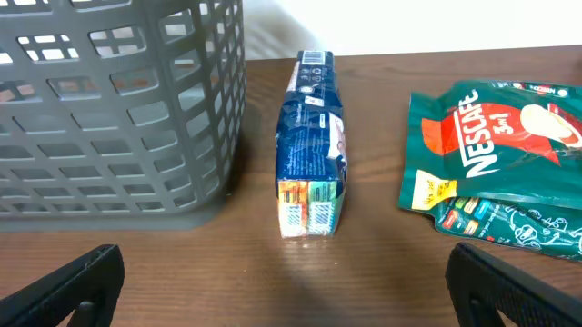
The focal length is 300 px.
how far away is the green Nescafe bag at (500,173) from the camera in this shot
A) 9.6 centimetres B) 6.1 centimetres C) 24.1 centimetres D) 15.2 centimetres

C

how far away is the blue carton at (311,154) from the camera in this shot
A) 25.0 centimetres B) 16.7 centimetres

A

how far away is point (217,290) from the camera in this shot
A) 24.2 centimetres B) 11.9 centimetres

A

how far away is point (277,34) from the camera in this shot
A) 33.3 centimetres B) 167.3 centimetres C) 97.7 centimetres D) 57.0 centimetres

D

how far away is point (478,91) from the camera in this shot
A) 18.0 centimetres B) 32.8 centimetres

B

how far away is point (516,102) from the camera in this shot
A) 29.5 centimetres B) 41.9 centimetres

A

